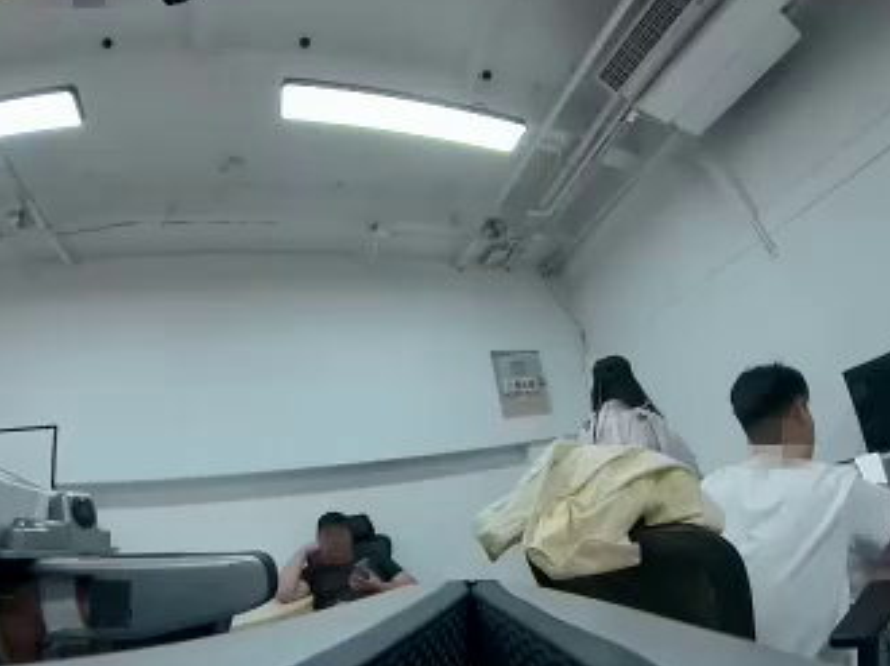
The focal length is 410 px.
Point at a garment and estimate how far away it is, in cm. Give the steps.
Position in the image: (578, 502)
Edges: (485, 551), (681, 466)
Apparent span = sqrt((681 - 485)^2 + (551 - 466)^2) = 214 px
Physical span ≈ 32.1 cm
Distance from the camera = focal length * physical span / apparent span = 410 * 32.1 / 214 = 61.5 cm
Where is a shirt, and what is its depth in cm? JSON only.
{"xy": [794, 516], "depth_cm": 70.9}
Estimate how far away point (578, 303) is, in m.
3.64
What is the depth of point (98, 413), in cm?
208.3
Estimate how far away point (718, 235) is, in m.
2.29
